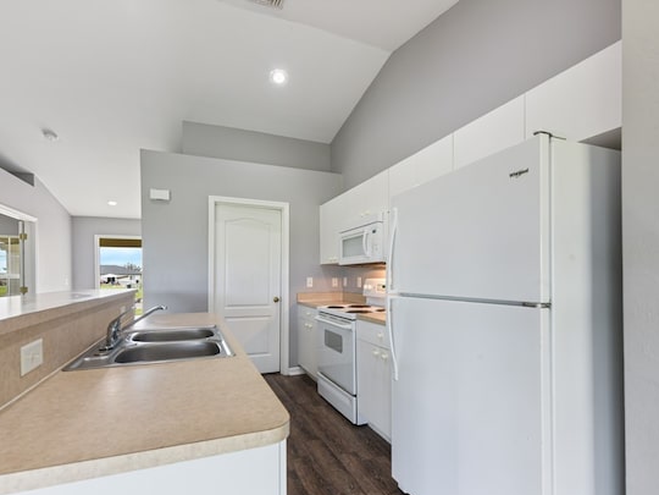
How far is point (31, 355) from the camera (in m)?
0.938
